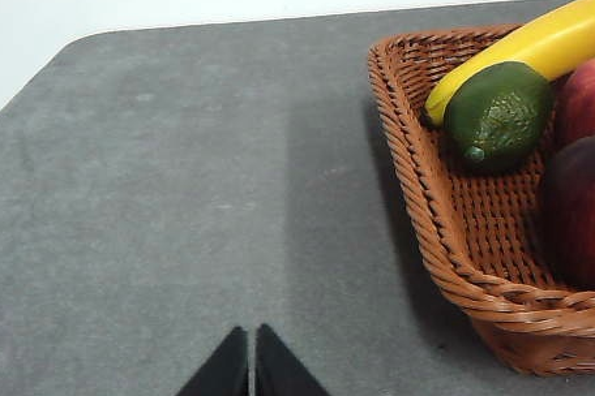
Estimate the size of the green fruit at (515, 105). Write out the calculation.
Real size: about 6.7 cm
Edges: (455, 146), (549, 83)
Size in pixels = sqrt((549 - 455)^2 + (146 - 83)^2) = 113 px
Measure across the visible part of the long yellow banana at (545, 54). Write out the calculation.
Real size: about 4.3 cm
Edges: (532, 19), (555, 77)
Size in pixels = sqrt((555 - 532)^2 + (77 - 19)^2) = 62 px
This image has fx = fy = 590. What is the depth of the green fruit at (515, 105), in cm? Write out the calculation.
Distance from the camera = focal length * real size / size in pixels = 590 * 6.7 / 113 = 35.0 cm
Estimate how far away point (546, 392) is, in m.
0.242
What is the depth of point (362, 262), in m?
0.319
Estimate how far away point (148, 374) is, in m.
0.268
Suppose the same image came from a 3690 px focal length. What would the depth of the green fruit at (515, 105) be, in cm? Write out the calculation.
Distance from the camera = focal length * real size / size in pixels = 3690 * 6.7 / 113 = 218.8 cm
